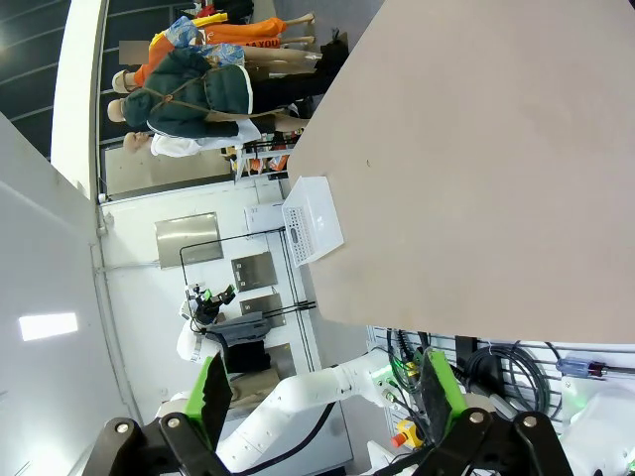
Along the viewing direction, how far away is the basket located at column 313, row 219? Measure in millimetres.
1099 mm, roughly.
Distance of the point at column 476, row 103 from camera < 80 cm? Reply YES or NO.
YES.
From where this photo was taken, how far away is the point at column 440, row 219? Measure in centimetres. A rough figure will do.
Looks like 56 cm.
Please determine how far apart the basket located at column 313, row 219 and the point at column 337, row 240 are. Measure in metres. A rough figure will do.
Somewhere around 0.19 m.
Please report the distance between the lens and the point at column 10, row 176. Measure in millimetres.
Maybe 1731 mm.
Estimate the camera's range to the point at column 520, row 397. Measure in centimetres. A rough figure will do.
I'd say 61 cm.
